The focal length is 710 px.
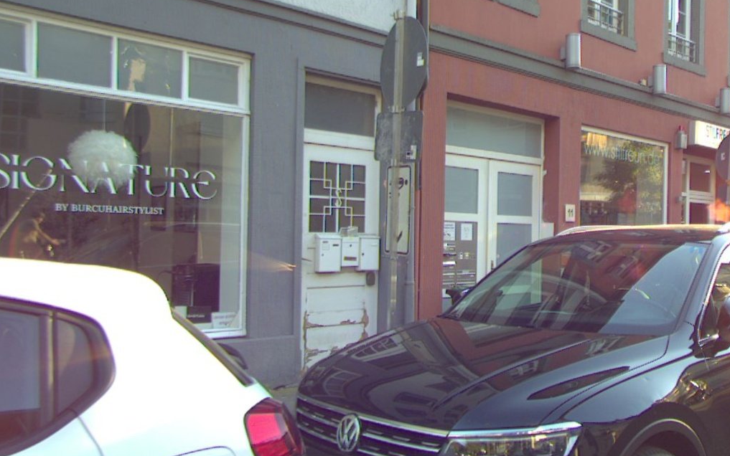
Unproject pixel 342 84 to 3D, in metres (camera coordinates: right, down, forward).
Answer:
(-0.22, -1.44, 7.53)

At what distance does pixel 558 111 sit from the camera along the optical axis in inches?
373

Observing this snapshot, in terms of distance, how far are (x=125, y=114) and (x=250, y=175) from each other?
165 inches

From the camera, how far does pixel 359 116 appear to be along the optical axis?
8.36m

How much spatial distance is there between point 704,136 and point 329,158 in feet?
24.6

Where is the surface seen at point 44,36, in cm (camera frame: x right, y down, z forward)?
(-243, -141, 582)

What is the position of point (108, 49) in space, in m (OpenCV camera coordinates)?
(-2.07, -1.41, 6.15)

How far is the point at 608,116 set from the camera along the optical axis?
1021 cm

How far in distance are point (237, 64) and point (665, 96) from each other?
738 centimetres

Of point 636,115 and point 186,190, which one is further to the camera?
point 636,115

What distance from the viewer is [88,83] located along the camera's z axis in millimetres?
5981

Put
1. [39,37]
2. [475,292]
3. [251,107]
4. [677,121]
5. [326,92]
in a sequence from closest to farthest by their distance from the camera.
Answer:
[475,292], [39,37], [251,107], [326,92], [677,121]

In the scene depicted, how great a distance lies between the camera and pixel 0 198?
34.2 feet

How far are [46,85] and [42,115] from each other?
5.35 m

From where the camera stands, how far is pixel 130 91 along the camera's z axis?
6.15m

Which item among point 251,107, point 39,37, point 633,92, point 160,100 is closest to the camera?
point 39,37

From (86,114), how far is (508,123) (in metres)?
5.78

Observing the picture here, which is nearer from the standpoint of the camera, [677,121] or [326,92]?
[326,92]

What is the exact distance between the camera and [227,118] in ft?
23.7

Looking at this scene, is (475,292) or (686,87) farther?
(686,87)

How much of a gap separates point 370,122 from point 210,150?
1784 millimetres

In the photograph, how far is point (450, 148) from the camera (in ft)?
28.4

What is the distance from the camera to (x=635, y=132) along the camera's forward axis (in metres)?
10.7
